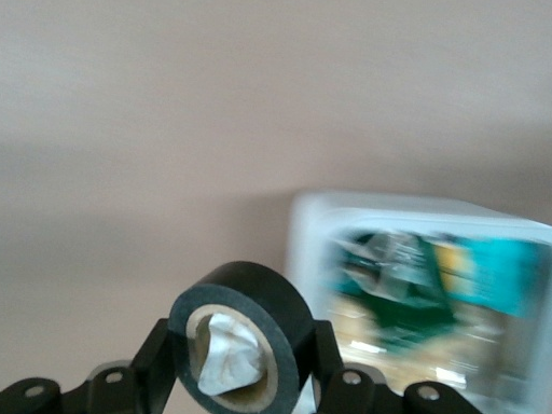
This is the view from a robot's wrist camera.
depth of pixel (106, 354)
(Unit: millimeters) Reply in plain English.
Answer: The distance between the lens and pixel (106, 354) is 353 mm.
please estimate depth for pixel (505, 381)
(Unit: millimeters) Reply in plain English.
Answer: In camera coordinates, pixel (505, 381) has a depth of 256 mm.
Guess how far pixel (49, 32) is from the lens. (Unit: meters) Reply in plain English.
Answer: Seen from the camera, pixel (49, 32) lies at a depth of 0.300 m.
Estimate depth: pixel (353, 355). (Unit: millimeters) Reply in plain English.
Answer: From where the picture was taken, pixel (353, 355) is about 250 mm away.
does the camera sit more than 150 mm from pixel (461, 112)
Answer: yes
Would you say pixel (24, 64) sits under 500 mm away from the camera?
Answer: yes
